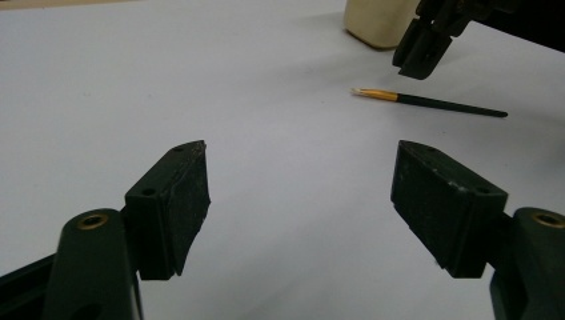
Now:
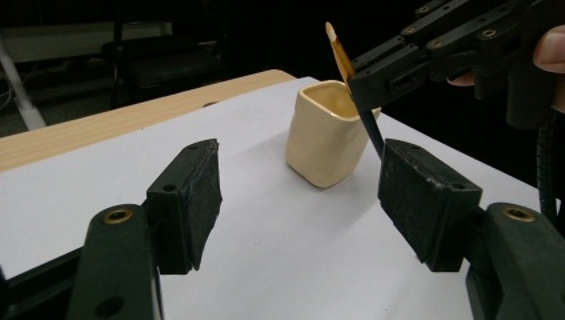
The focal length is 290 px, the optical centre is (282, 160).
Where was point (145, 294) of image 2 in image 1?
on the gripper
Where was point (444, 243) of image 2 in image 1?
on the gripper
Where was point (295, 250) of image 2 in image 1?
[348, 83]
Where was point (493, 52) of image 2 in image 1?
moved
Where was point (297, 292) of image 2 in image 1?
[348, 108]
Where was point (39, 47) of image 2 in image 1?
out of view
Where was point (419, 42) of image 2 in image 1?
moved
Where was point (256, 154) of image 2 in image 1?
[313, 22]
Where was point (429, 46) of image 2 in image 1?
moved
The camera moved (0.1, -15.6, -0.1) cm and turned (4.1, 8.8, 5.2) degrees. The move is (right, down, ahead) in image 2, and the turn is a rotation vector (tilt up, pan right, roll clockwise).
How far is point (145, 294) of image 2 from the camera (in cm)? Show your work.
Match in image 1: it moves with the camera, so can't triangulate
Estimated depth: about 4.9 cm
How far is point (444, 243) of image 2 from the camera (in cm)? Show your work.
Match in image 1: it moves with the camera, so can't triangulate
Estimated depth: about 7.5 cm
